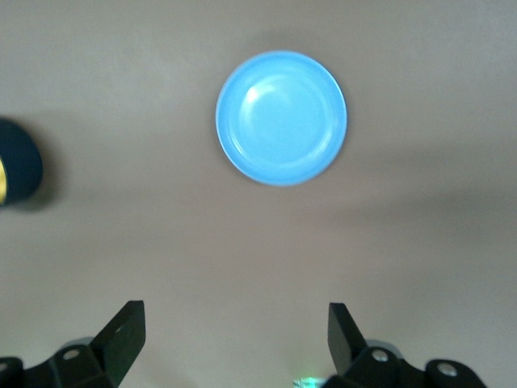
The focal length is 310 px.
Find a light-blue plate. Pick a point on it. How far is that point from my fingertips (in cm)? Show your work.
Where the fingertips would meet: at (239, 309), depth ≈ 16.4 cm
Light-blue plate: at (280, 111), depth ≈ 49.2 cm
Forward = object depth - fingertip depth = 49.2 - 16.4 = 32.8 cm
Right of the fingertips ≈ 4.3 cm
Down from the fingertips ≈ -19.2 cm
Distance = sqrt(forward^2 + right^2 + down^2) = sqrt(32.8^2 + 4.3^2 + (-19.2)^2) = 38.2 cm
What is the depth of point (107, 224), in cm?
58.4
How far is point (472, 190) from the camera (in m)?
0.504
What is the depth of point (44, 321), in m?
0.662
